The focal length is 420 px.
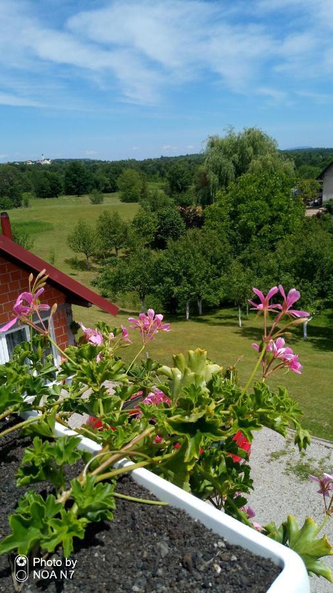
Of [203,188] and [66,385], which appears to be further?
[203,188]

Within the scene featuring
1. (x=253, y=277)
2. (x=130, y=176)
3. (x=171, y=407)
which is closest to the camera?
(x=171, y=407)

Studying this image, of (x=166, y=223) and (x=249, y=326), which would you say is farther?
(x=166, y=223)

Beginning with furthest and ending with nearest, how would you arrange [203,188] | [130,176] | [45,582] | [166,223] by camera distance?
[130,176] → [166,223] → [203,188] → [45,582]

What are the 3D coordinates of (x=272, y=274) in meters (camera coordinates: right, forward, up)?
(5.08, 20.05, 1.05)

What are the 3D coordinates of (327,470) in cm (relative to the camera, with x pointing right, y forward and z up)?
(280, 730, -302)

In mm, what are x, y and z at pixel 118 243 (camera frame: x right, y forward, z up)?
(-4451, 39125, 4943)

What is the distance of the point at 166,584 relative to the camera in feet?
4.09

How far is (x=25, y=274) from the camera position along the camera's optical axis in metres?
6.34

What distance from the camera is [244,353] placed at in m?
17.1

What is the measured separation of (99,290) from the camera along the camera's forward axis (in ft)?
99.1

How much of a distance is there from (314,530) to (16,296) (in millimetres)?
5598

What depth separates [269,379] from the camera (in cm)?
1332

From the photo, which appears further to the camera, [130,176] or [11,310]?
[130,176]

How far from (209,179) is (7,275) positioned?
2895cm

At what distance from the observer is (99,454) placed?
1.45m

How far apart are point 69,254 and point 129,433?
4009cm

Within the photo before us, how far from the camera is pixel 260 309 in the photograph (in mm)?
1814

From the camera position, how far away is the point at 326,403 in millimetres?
11258

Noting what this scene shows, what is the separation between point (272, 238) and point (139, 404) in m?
28.7

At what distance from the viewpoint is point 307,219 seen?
36562mm

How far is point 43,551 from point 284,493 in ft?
20.9

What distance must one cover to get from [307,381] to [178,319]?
12.5 meters
